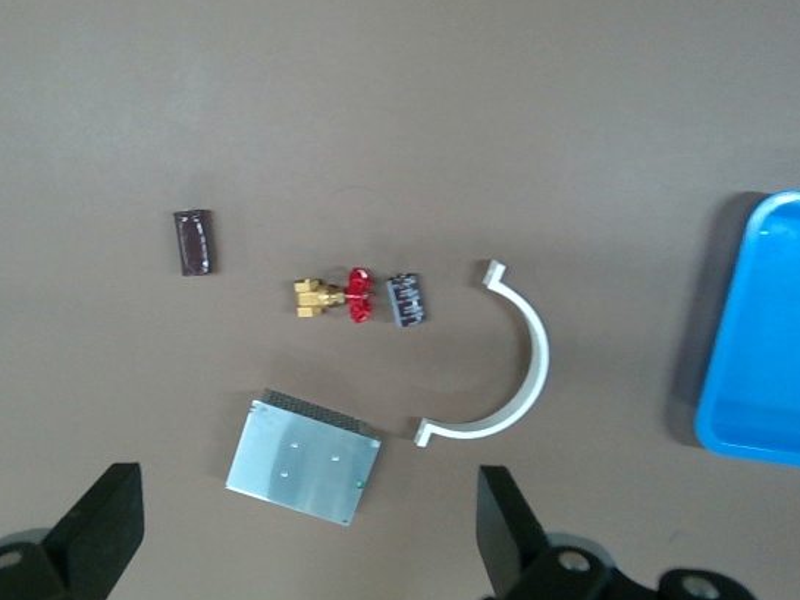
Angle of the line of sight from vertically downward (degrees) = 12 deg
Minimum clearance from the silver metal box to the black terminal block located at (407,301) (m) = 0.10 metres
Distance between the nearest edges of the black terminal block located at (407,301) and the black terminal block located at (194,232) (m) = 0.16 metres
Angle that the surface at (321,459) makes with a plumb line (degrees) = 90 deg
